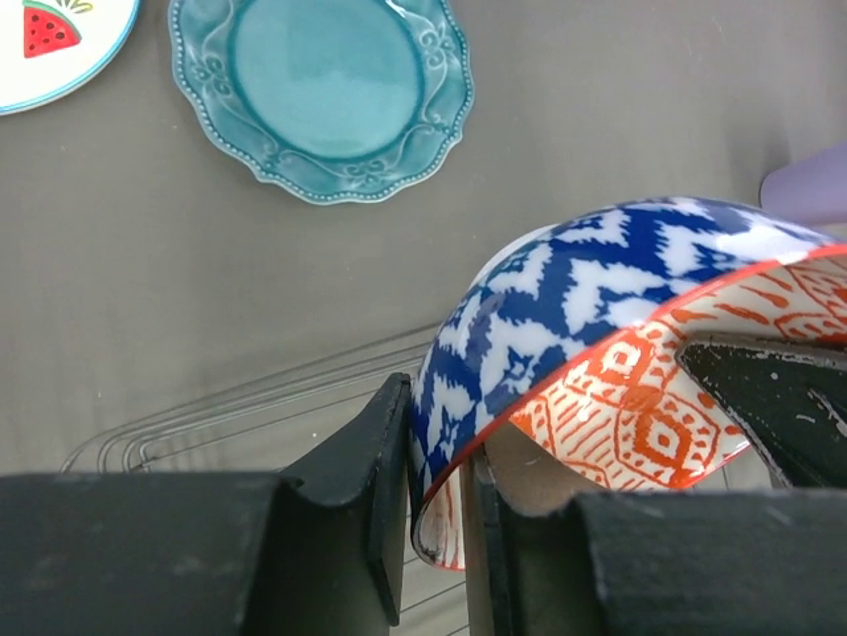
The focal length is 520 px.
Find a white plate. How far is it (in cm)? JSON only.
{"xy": [57, 43], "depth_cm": 30.7}
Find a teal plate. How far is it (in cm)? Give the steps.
Pixel: (342, 98)
Edge pixels: (189, 102), (471, 102)
Apparent span = 471 - 189 = 282 px
Actual span ≈ 19.4 cm
Depth = focal length · actual span / apparent span = 520 · 19.4 / 282 = 35.8 cm
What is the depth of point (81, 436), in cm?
31.0
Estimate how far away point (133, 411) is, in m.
0.320
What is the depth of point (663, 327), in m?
0.154
